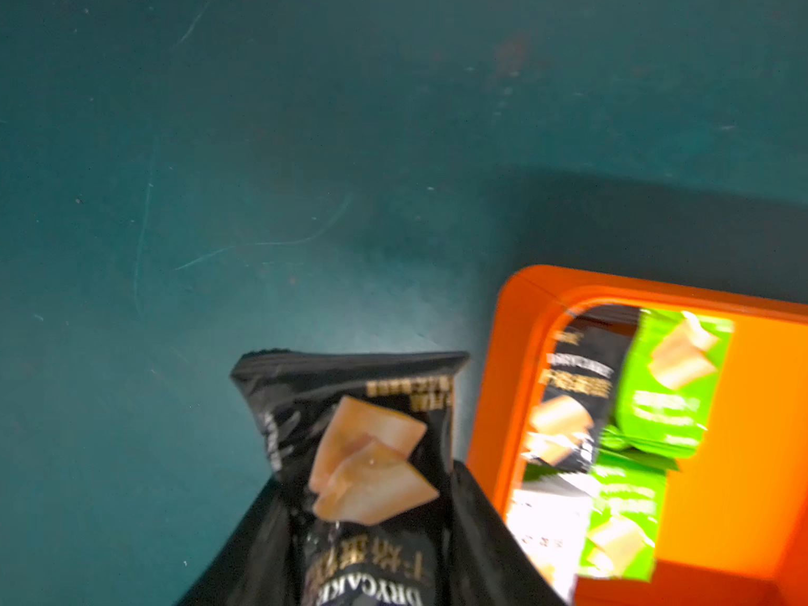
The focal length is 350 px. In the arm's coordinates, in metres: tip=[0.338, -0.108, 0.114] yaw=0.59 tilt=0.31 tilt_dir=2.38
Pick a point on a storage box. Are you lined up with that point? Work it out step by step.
Storage box: at (771, 524)
Spot straight below the gripper: (388, 348)
Error right in the picture ~ 0.213 m
Error up in the picture ~ -0.091 m
Picture right, in the arm's axes = (cos(yaw), sin(yaw)) = (cos(0.59), sin(0.59)) = (0.831, 0.556)
Picture up, in the arm's axes = (-sin(yaw), cos(yaw)) = (-0.556, 0.831)
Move = error right * picture right + error up * picture up = 0.213 * (0.831, 0.556) + (-0.091) * (-0.556, 0.831) = (0.228, 0.043) m
New position = tip + move = (0.338, -0.108) + (0.228, 0.043) = (0.566, -0.065) m
Distance to move = sqrt(0.228**2 + 0.043**2) = 0.232 m
Lined up (within 0.02 m)? 0.232 >= 0.02, so no
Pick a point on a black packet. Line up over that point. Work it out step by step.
Black packet: at (568, 419)
Spot straight below the gripper: (388, 348)
Error right in the picture ~ 0.083 m
Error up in the picture ~ -0.017 m
Picture right, in the arm's axes = (cos(yaw), sin(yaw)) = (cos(0.59), sin(0.59)) = (0.831, 0.556)
Picture up, in the arm's axes = (-sin(yaw), cos(yaw)) = (-0.556, 0.831)
Move = error right * picture right + error up * picture up = 0.083 * (0.831, 0.556) + (-0.017) * (-0.556, 0.831) = (0.078, 0.032) m
New position = tip + move = (0.338, -0.108) + (0.078, 0.032) = (0.416, -0.076) m
Distance to move = sqrt(0.078**2 + 0.032**2) = 0.084 m
Lined up already (within 0.02 m)? 0.084 >= 0.02, so no
